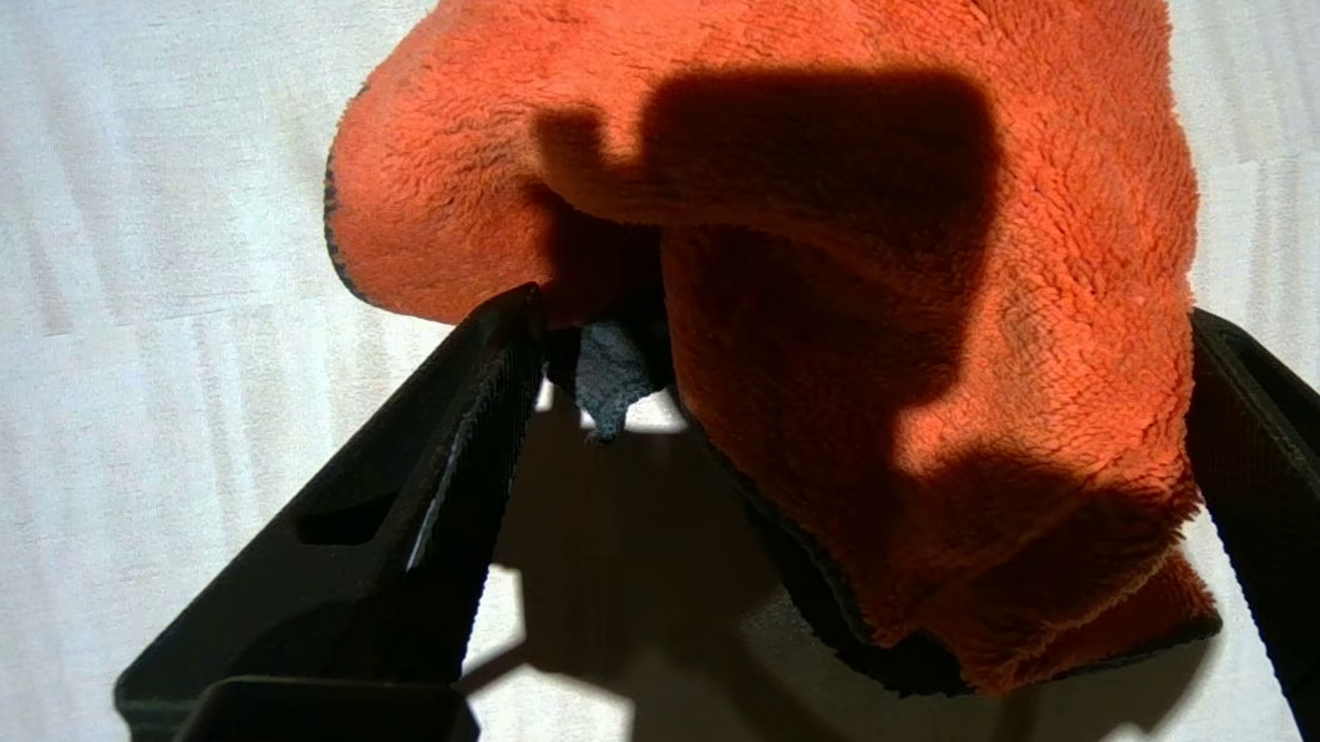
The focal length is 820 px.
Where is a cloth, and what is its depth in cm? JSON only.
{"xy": [854, 79], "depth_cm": 10.1}
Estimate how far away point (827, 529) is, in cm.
12.6
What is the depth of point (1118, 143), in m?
0.10
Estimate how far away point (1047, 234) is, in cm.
10.1
